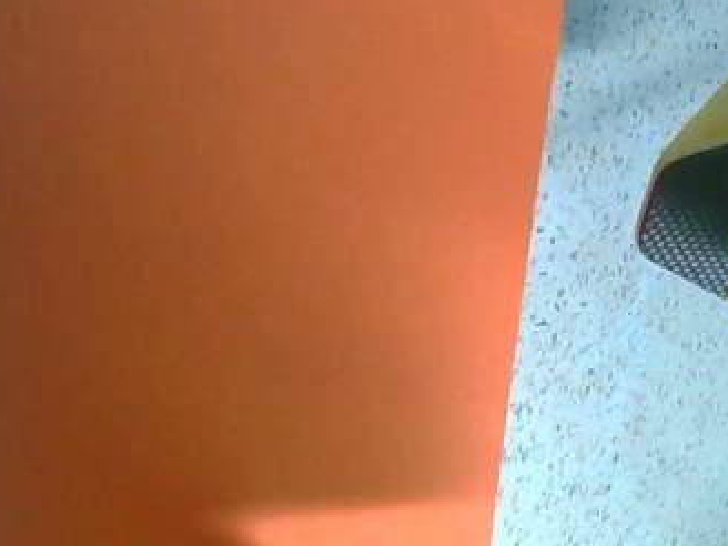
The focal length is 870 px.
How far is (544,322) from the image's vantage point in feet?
0.767

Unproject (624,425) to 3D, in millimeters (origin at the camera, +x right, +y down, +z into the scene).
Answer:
(88, 52, 286)

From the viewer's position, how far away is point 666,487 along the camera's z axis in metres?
0.327

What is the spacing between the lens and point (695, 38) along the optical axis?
0.893ft

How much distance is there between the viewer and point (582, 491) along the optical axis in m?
0.272

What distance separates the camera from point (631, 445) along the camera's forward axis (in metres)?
0.294

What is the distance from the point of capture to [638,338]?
0.282m

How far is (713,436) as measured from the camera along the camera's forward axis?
0.356m

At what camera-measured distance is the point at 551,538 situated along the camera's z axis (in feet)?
0.858

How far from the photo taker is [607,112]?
0.782 feet
